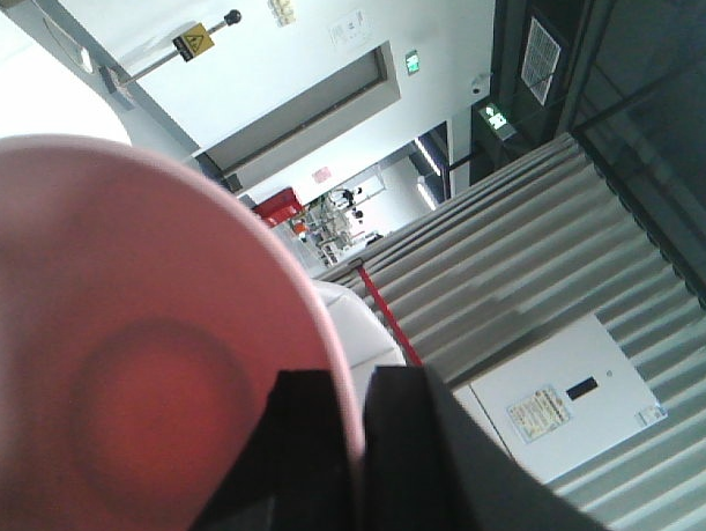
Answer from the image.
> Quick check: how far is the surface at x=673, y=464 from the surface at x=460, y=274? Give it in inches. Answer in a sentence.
In the real scene, the surface at x=673, y=464 and the surface at x=460, y=274 are separated by 57.9 inches, point to point.
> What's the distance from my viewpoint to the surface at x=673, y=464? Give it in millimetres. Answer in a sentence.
The distance between the lens and the surface at x=673, y=464 is 2723 millimetres.
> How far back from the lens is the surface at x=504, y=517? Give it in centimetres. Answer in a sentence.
The surface at x=504, y=517 sits 7.1 centimetres from the camera.
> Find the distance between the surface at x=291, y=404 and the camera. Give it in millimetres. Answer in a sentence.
The surface at x=291, y=404 has a depth from the camera of 98 millimetres.
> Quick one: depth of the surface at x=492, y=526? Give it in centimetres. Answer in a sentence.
From the viewpoint of this photo, the surface at x=492, y=526 is 6.9 centimetres away.
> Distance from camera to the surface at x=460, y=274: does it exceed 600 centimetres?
no
